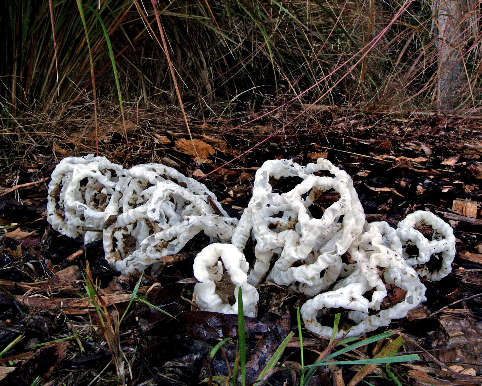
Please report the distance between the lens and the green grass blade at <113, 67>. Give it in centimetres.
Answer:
47.3 cm.
